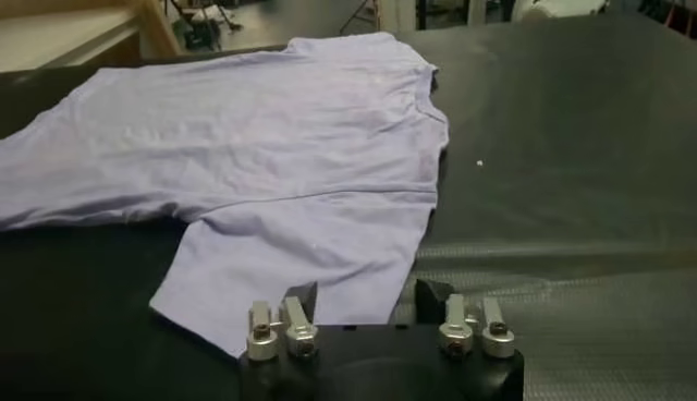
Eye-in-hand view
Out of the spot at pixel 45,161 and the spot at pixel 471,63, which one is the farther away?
The spot at pixel 471,63.
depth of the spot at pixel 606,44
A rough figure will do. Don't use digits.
Sixteen inches.
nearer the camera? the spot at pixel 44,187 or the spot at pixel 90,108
The spot at pixel 44,187.
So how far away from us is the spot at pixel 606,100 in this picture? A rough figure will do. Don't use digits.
Thirteen inches.
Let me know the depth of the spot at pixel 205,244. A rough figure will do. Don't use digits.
Ten inches.
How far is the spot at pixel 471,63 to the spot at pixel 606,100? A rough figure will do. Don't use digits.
Six inches.
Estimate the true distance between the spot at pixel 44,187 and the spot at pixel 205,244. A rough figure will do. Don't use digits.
Eight inches.
